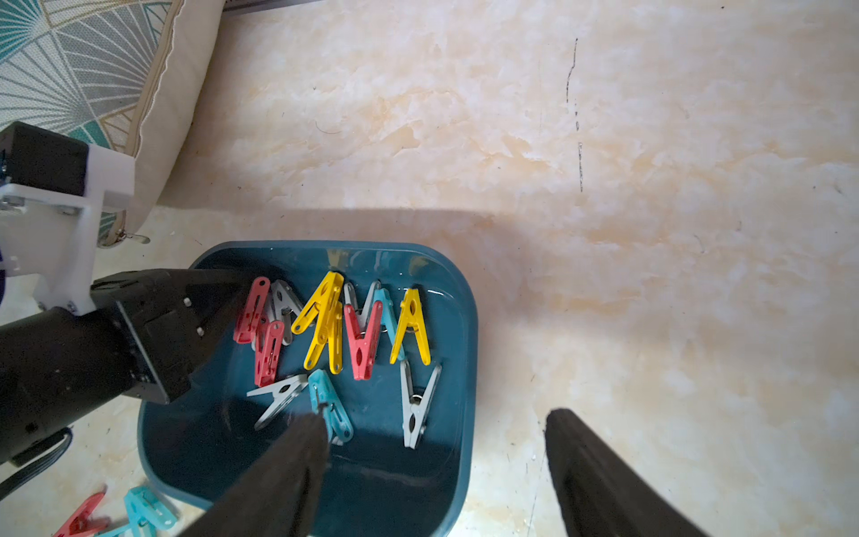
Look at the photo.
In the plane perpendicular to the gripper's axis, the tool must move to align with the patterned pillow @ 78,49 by 29.8 cm to the left and 12.6 cm up.
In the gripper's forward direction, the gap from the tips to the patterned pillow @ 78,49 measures 23.5 cm.
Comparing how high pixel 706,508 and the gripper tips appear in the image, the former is lower.
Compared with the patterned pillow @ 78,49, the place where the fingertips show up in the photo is lower.
